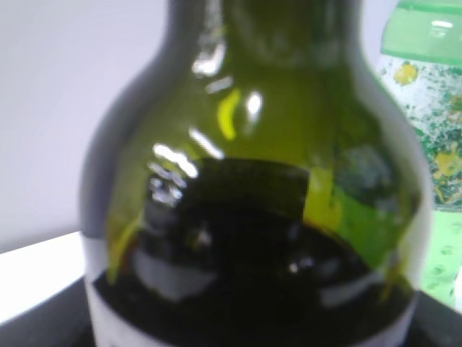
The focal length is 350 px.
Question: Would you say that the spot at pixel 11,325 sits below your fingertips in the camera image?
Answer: Yes.

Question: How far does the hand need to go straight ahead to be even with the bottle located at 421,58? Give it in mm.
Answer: Approx. 42 mm.

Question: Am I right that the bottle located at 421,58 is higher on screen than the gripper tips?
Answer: Yes.

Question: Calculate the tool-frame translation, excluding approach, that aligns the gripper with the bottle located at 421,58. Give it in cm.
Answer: Shift 7.0 cm right and 6.2 cm up.

